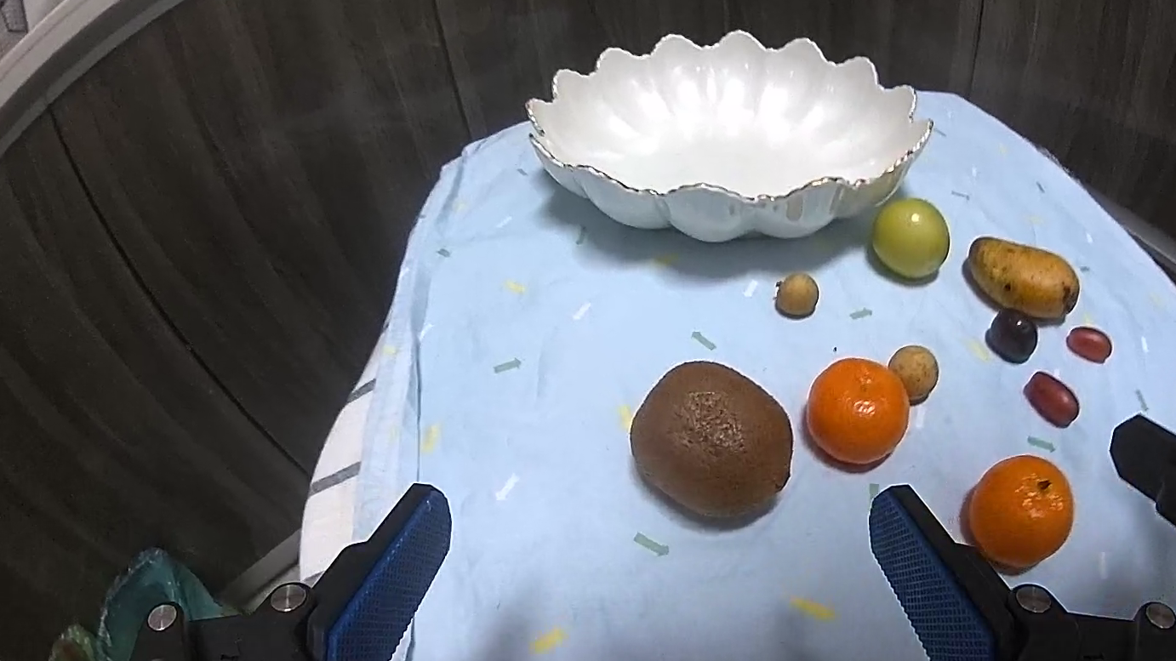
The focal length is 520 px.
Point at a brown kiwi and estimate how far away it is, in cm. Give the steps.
Position in the image: (712, 440)
Edge pixels: (647, 396), (780, 491)
Span in pixels = sqrt((780 - 647)^2 + (491 - 396)^2) = 163 px
Real span: about 6.0 cm
Distance = focal length * real span / span in pixels = 520 * 6.0 / 163 = 19.1 cm
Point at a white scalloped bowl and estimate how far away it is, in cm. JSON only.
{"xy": [733, 146], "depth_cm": 39.9}
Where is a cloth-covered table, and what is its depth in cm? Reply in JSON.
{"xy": [580, 657], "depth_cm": 16.4}
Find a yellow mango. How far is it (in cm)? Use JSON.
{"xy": [1023, 276], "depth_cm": 24.2}
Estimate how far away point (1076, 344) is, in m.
0.231
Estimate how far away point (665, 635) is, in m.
0.169
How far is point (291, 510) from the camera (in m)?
0.573
